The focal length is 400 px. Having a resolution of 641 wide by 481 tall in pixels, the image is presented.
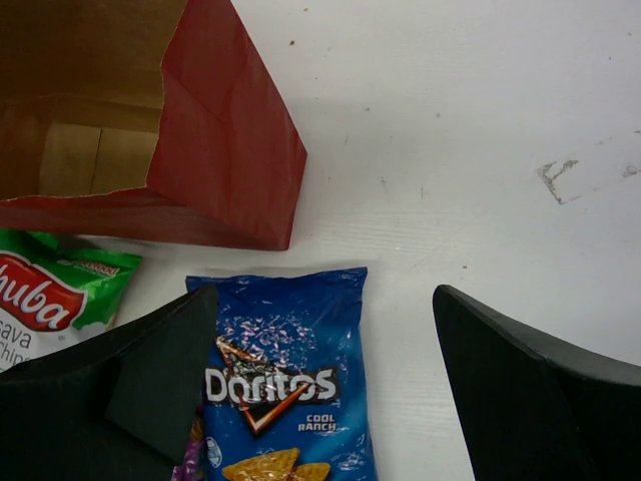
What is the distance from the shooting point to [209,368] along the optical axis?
1.266ft

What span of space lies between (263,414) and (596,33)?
522mm

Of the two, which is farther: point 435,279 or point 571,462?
point 435,279

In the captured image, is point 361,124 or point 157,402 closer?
point 157,402

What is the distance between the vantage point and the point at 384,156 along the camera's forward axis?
42.5 cm

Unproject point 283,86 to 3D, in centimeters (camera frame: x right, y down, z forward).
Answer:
(-5.0, -18.1, 44.3)

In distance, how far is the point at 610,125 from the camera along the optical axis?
407mm

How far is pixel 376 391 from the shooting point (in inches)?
16.03

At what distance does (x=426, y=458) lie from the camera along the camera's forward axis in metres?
0.40

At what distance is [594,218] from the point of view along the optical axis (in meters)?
0.40

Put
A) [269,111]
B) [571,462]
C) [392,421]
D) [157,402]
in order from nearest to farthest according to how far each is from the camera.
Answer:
[571,462], [157,402], [269,111], [392,421]

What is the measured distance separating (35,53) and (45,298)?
0.714ft

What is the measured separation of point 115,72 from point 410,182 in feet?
0.99

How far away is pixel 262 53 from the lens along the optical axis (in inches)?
17.69

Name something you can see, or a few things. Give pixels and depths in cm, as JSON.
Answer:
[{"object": "Chuba packet", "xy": [50, 291], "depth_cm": 37.6}, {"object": "Doritos", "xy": [290, 381], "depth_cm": 37.4}]

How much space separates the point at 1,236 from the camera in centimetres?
39.3

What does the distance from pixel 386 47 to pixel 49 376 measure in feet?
1.50

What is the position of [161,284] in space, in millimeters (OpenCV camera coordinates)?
(-187, 42, 441)
